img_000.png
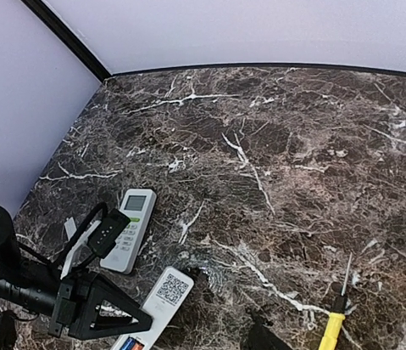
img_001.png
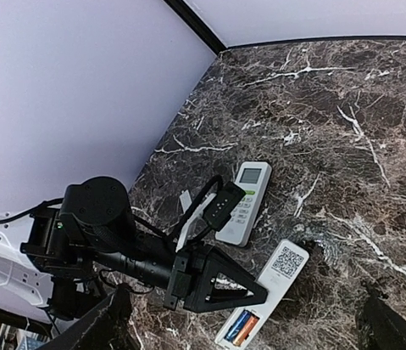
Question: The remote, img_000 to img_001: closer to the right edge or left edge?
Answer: Right edge.

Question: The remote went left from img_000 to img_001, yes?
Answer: No.

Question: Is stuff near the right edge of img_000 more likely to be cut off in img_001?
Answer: Yes.

